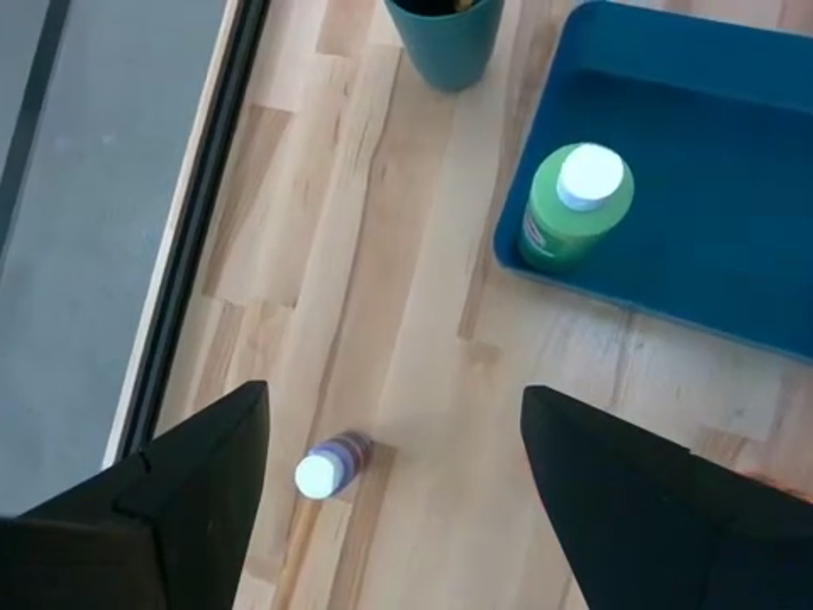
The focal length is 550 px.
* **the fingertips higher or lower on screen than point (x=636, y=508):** Higher
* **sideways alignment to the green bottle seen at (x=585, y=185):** Right 10 centimetres
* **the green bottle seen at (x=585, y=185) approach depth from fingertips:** 16 centimetres
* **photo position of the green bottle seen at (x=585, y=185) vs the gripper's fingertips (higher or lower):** Higher
